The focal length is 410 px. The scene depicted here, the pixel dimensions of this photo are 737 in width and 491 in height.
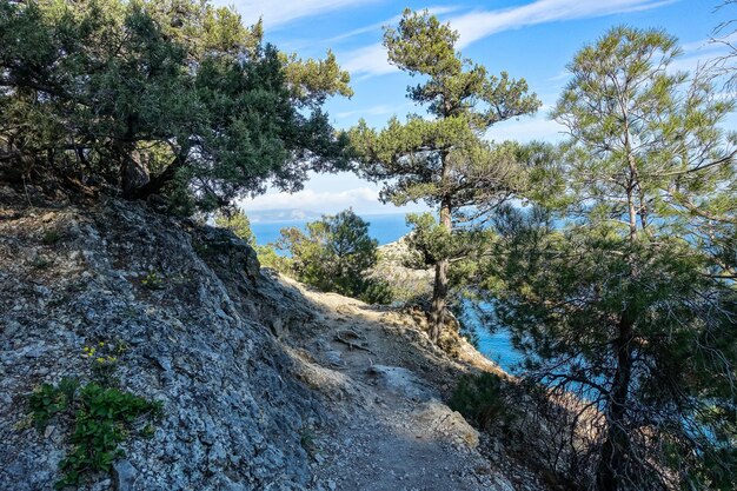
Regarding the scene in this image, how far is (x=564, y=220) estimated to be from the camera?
7.01 meters

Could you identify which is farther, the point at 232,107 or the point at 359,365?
the point at 359,365

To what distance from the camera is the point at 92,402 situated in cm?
382

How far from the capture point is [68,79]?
5395mm

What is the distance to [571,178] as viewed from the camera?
674 centimetres

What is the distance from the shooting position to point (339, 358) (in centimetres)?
1034

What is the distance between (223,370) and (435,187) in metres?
8.33

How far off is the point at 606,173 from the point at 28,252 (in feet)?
26.9

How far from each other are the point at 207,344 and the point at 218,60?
5.59 meters

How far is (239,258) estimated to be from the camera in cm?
1013

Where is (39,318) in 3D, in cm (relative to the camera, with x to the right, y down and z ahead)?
(-368, 82, 461)

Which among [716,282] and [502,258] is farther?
[502,258]

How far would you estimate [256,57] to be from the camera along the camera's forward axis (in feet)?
27.0

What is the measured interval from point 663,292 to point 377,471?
14.7 feet

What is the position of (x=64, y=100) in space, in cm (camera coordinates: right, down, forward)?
(-422, -201, 572)

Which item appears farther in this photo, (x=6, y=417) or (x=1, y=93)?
(x=1, y=93)

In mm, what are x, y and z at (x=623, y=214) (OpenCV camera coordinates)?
(4063, -488, 6574)

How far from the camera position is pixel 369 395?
27.0 ft

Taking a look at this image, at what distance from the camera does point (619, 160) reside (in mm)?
6172

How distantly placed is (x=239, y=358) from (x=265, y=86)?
16.3 ft

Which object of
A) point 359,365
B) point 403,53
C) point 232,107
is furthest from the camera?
point 403,53

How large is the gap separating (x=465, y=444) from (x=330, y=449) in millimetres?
2454

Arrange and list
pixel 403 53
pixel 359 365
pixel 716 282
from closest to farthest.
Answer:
pixel 716 282 < pixel 359 365 < pixel 403 53
